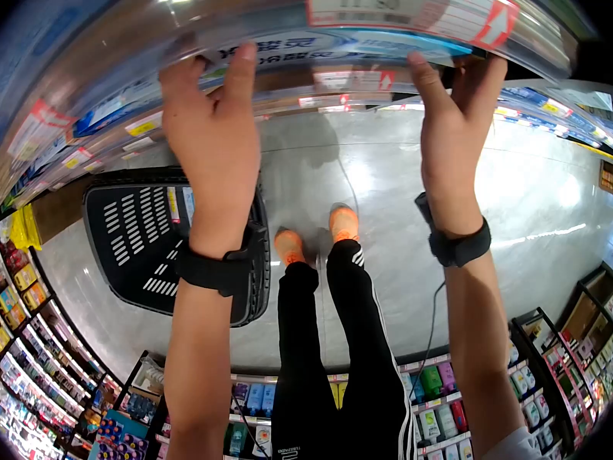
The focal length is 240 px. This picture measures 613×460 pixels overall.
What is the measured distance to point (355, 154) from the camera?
2.579 feet

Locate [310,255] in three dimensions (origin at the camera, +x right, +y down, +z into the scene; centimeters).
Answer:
(1.8, 10.8, 99.3)

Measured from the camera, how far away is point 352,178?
823 millimetres

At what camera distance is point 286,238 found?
2.819ft

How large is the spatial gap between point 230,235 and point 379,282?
94.3 cm

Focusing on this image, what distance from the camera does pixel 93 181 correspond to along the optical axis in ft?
1.323

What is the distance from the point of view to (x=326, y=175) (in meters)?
0.817

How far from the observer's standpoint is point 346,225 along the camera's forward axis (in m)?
0.830

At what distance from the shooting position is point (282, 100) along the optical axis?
39.9 centimetres

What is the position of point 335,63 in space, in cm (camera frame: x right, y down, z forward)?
(3.2, -17.5, 20.1)

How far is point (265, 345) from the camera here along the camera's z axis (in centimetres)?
125.3

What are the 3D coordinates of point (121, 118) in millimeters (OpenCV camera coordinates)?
(-240, -146, 209)

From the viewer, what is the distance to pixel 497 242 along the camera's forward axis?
2.901 ft
